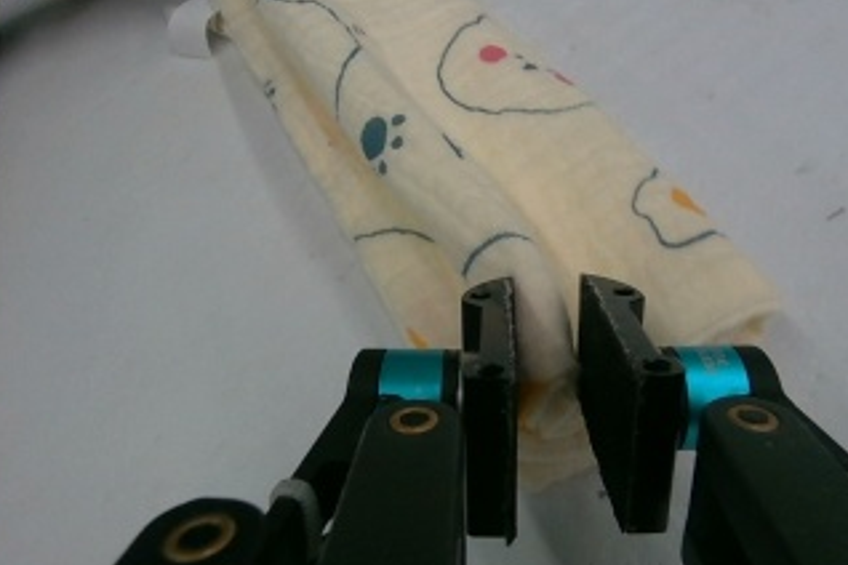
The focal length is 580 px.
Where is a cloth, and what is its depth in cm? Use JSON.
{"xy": [486, 201], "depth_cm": 11.2}
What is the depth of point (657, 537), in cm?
10.4
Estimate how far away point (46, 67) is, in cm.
30.3
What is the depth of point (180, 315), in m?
0.172
